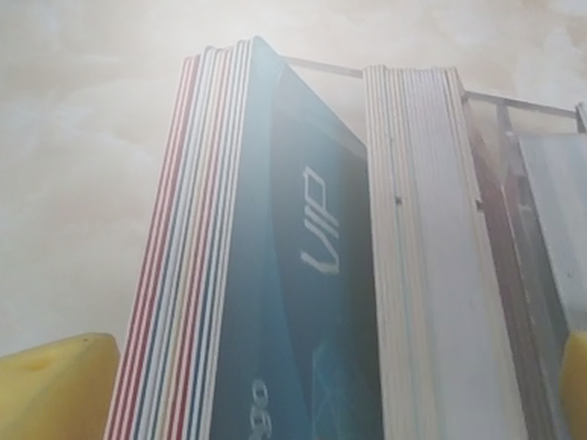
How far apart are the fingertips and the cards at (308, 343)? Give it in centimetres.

0.6

